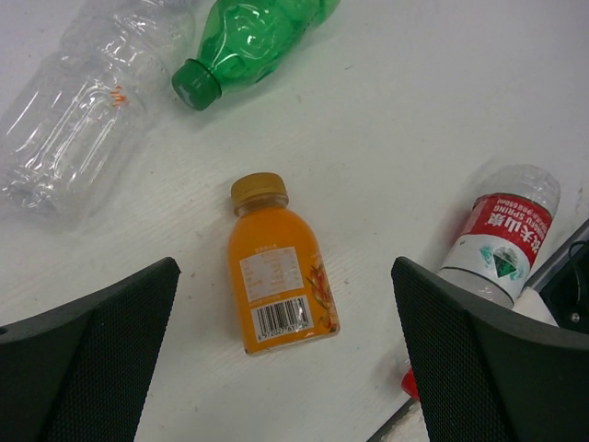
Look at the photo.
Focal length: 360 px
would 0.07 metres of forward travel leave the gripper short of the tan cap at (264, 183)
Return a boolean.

true

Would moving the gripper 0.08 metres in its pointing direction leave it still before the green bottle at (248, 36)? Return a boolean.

true

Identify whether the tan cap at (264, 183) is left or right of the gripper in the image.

left

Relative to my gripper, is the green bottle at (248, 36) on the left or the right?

left

